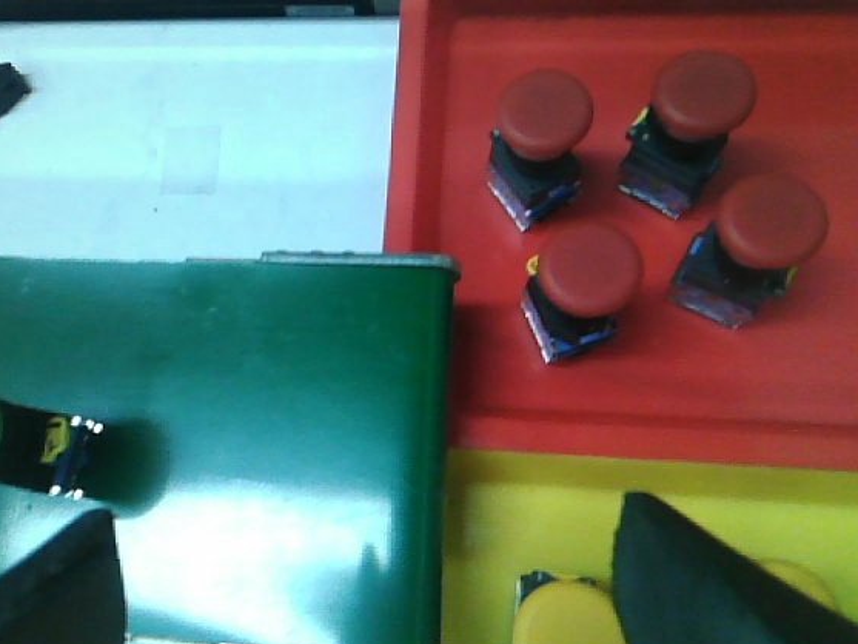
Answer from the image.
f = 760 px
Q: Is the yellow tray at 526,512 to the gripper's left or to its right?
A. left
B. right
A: B
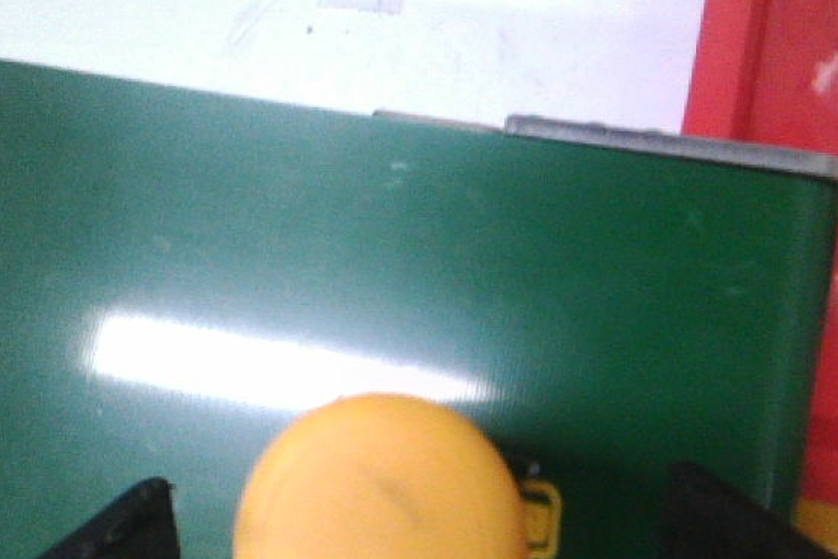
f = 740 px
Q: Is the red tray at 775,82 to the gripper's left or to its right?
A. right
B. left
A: A
